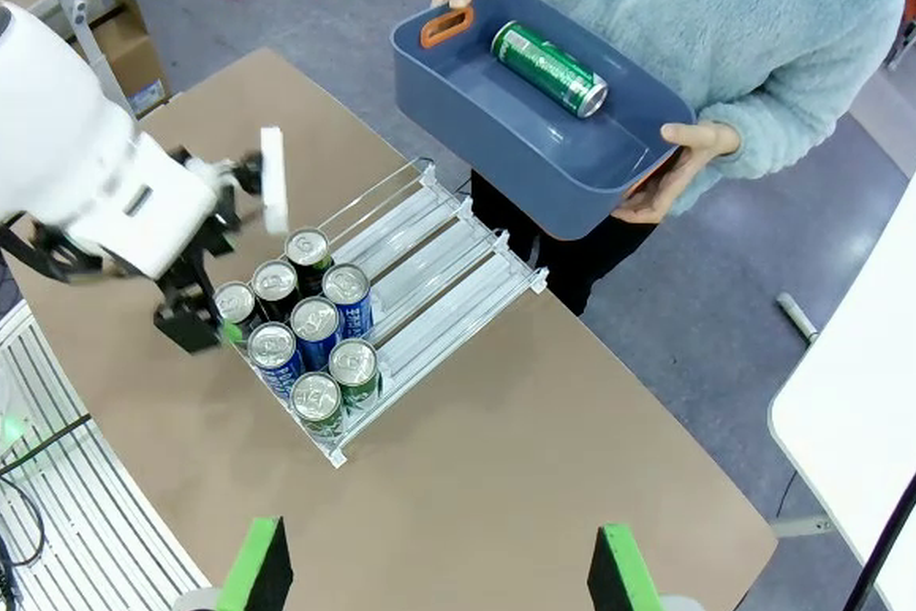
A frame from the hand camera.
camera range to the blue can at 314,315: 59.9 centimeters
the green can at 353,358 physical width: 4.9 centimeters
